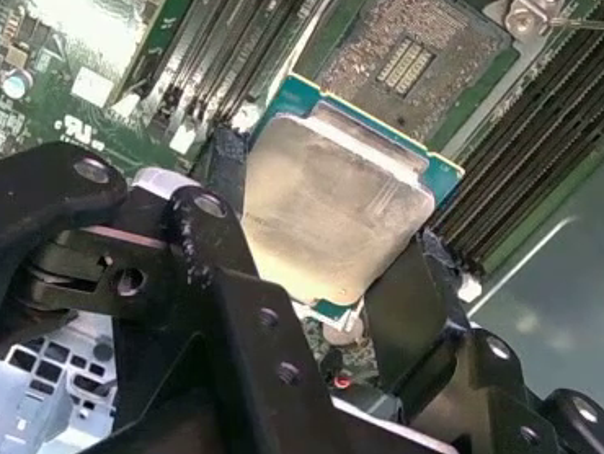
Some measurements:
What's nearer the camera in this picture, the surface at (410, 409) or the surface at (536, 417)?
surface at (536, 417)
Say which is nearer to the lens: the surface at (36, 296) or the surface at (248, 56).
surface at (36, 296)
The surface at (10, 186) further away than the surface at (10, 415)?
no
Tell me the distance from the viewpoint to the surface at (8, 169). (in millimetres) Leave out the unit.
93
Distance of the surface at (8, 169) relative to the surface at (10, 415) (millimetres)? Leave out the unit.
221
